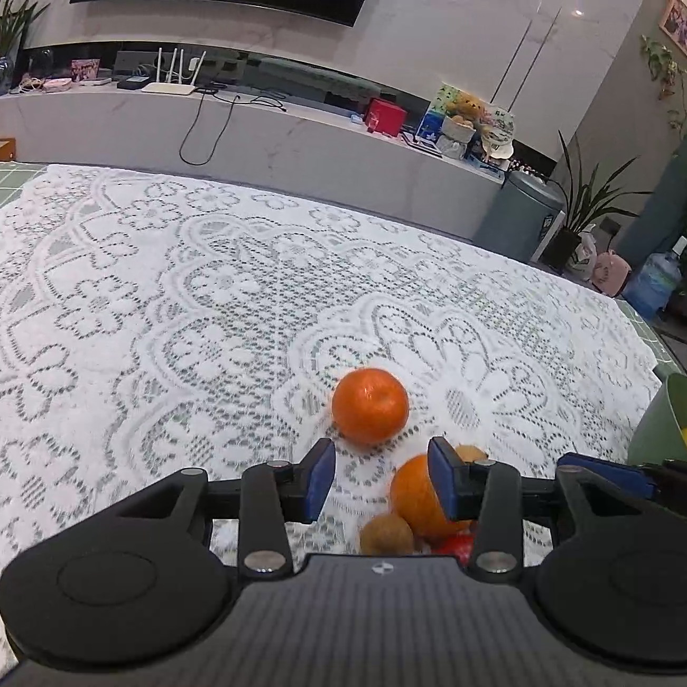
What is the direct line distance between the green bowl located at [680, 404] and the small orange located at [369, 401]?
0.333 m
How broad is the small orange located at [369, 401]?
0.043 m
